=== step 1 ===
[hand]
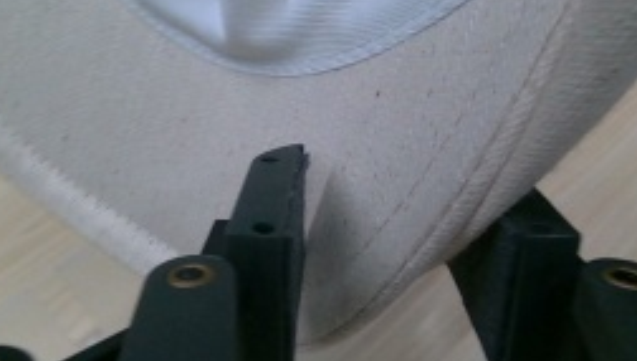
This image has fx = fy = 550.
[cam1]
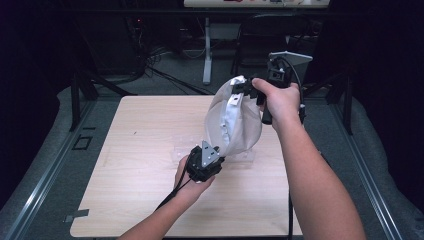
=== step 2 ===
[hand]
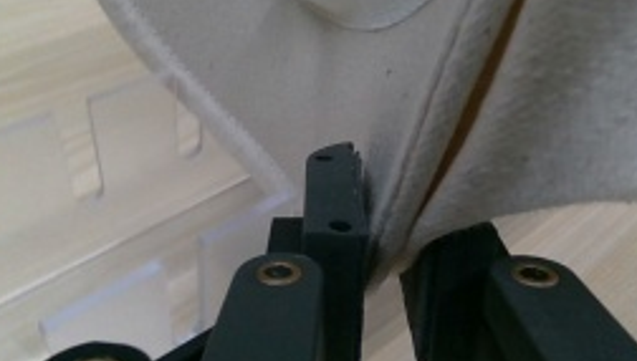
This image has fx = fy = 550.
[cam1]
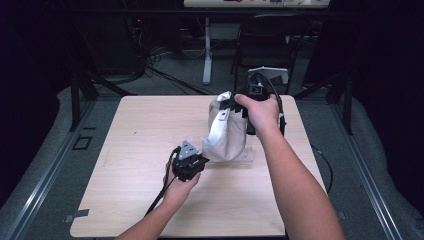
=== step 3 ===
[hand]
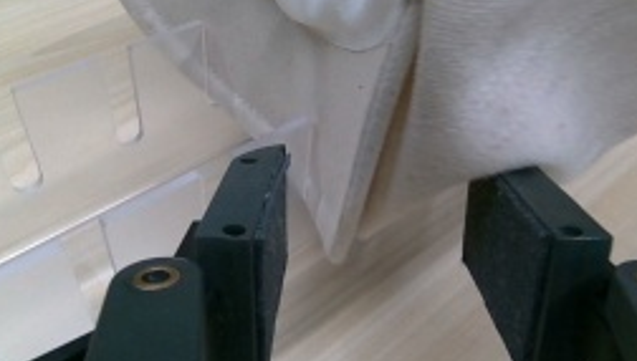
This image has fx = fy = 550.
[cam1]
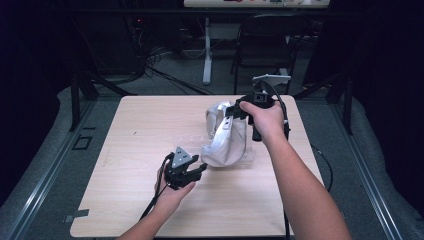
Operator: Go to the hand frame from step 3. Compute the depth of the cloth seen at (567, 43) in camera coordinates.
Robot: It's about 0.092 m away.
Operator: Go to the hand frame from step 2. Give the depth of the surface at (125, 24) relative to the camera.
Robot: Roughly 0.173 m.
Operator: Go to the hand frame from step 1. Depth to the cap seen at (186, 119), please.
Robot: I'd estimate 0.173 m.
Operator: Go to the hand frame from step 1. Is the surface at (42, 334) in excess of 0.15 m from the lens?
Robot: Yes
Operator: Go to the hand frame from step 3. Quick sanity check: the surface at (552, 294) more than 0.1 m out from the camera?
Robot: No
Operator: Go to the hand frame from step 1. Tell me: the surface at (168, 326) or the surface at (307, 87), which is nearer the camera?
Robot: The surface at (168, 326).
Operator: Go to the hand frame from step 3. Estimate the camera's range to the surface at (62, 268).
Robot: It's about 0.138 m away.
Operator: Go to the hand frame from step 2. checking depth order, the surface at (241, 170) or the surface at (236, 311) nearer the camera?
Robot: The surface at (236, 311) is closest.
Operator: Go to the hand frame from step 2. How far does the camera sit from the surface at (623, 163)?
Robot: The surface at (623, 163) sits about 0.072 m away.
